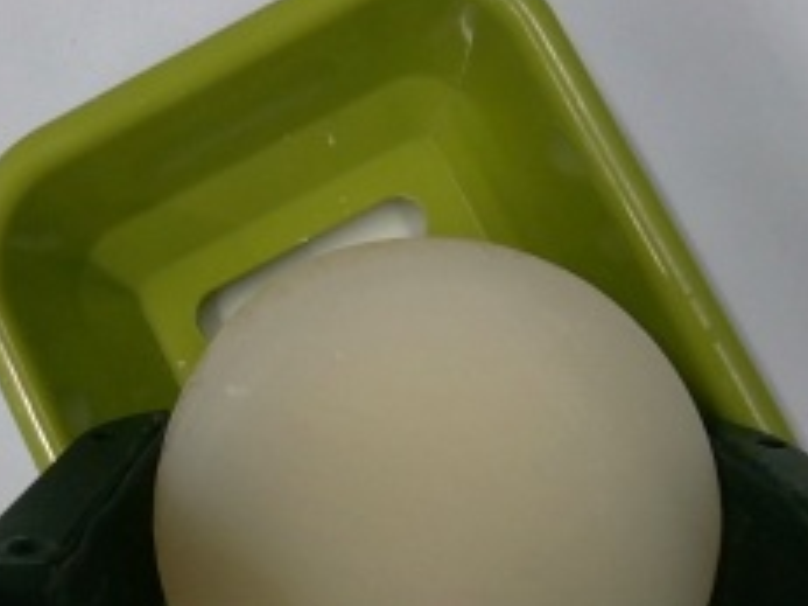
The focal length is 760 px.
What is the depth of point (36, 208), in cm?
11.1
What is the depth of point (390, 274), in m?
0.07
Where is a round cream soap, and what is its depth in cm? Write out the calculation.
Position in the image: (438, 499)
Edge pixels: (155, 518), (718, 518)
Span in pixels = 718 - 155 = 563 px
Real span: about 5.8 cm
Depth = focal length * real span / span in pixels = 760 * 5.8 / 563 = 7.8 cm
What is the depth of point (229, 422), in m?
0.08
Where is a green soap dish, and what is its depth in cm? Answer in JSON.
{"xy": [393, 96], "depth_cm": 12.3}
